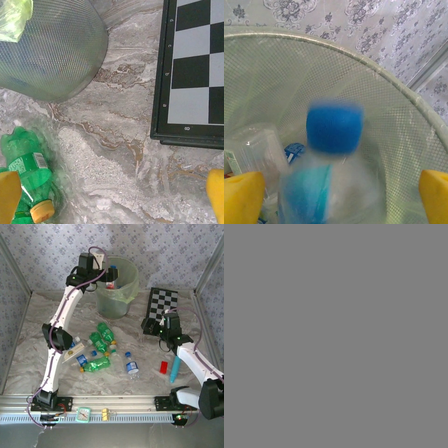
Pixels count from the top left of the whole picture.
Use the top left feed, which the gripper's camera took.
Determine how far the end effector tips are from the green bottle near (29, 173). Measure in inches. That's about 9.0 in.
